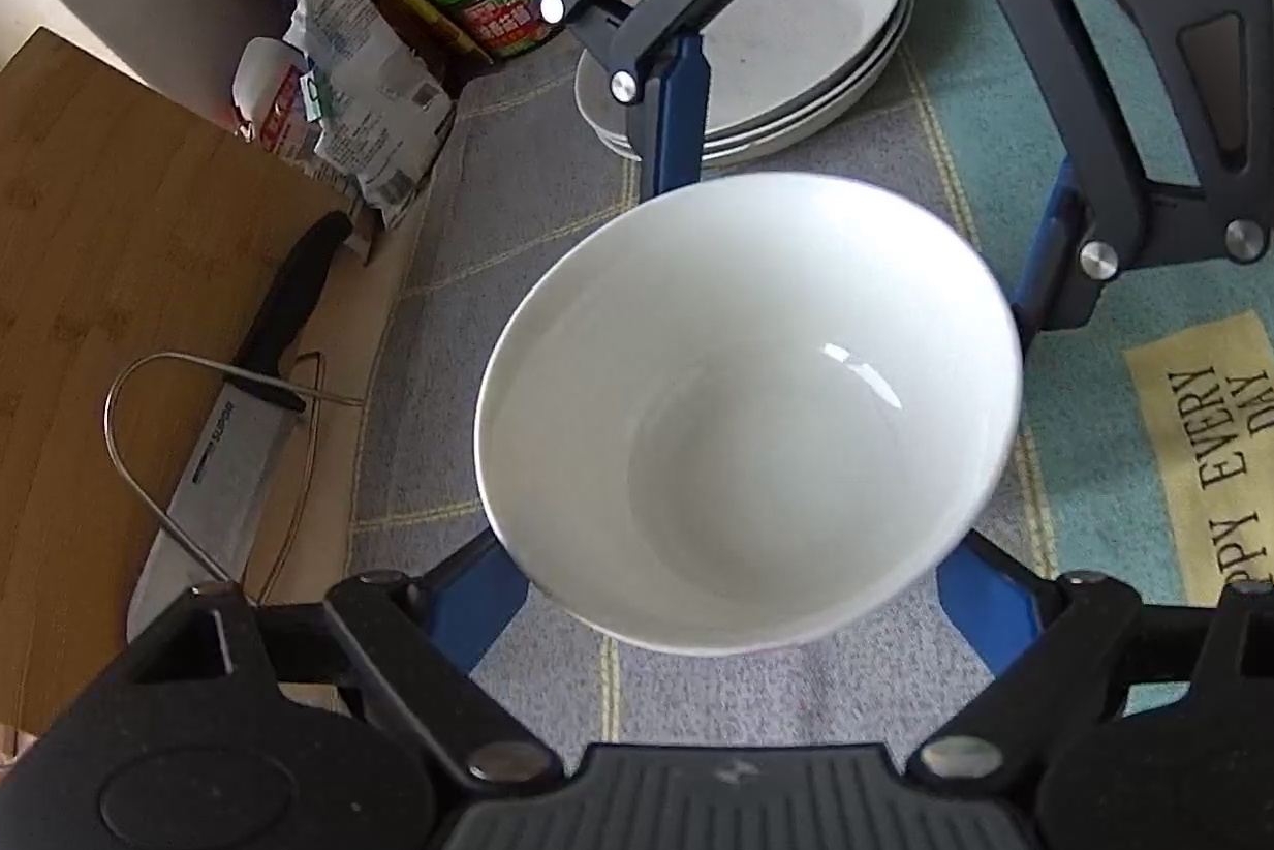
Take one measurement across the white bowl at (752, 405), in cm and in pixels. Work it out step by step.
Actual size ≈ 10.7 cm
Edges: (518, 565), (979, 257)
Size in pixels = √((979 - 518)² + (565 - 257)²) = 554 px
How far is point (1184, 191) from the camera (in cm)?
11.5
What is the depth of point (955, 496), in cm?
13.1
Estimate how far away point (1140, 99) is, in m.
0.29
